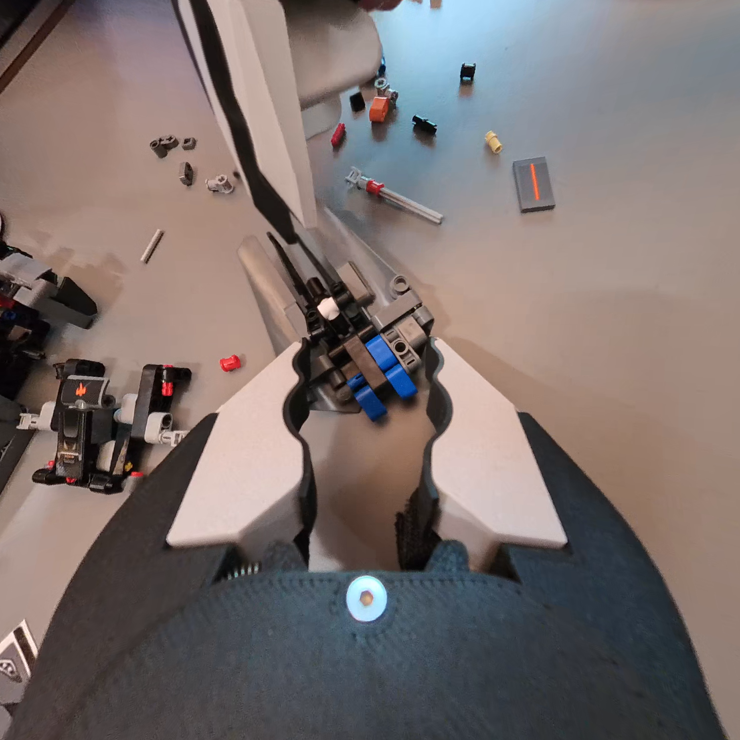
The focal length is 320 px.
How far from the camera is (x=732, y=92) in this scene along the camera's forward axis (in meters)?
0.17

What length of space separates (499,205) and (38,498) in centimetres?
29.0

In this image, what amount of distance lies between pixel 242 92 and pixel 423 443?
14.7 centimetres

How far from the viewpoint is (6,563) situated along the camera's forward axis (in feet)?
0.53

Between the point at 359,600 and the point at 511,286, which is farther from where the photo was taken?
the point at 511,286

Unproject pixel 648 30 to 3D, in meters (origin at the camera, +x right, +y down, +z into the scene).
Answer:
(0.162, -0.197, 0.190)

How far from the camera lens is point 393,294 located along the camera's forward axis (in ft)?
0.48

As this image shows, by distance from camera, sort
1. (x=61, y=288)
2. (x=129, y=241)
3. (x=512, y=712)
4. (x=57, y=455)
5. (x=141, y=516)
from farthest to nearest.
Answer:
(x=129, y=241) > (x=61, y=288) > (x=57, y=455) > (x=141, y=516) > (x=512, y=712)

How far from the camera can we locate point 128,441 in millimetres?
158

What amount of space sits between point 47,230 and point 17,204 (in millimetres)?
47

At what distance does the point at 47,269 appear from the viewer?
0.18 m

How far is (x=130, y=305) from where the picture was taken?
197 millimetres

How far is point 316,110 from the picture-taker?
158 millimetres

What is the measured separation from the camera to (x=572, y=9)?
0.20m

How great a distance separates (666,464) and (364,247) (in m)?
0.16

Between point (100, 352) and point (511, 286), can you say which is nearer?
point (511, 286)

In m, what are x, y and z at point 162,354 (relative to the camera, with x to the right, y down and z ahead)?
(-0.117, -0.009, 0.183)

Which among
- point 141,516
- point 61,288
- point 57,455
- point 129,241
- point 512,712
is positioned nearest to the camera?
point 512,712

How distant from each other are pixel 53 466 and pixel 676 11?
42.4 cm

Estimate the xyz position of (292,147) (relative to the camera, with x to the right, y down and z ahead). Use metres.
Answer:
(-0.027, -0.079, 0.116)

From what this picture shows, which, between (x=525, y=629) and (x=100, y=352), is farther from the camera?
(x=100, y=352)

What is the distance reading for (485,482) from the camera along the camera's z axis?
71mm

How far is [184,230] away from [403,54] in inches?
7.38
